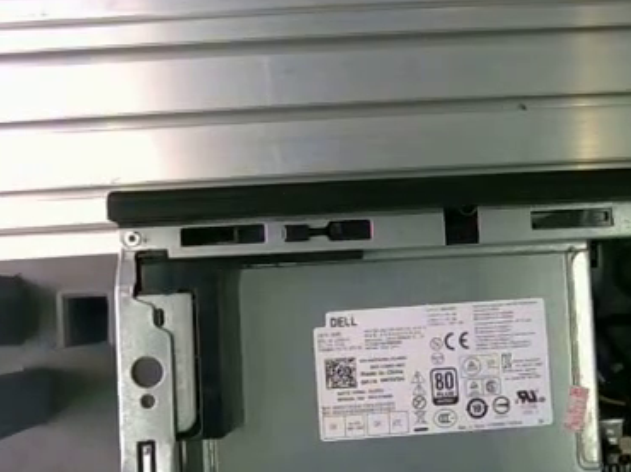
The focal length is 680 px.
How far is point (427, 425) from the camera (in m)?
0.222
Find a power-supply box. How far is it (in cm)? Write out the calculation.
Location: (410, 375)
Edges: (243, 383), (573, 363)
Size in pixels = sqrt((573 - 243)^2 + (383 - 363)^2) = 331 px
Actual size ≈ 10.9 cm
Depth = focal length * actual size / size in pixels = 680 * 10.9 / 331 = 22.4 cm
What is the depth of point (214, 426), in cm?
20.9
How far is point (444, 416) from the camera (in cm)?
22.2
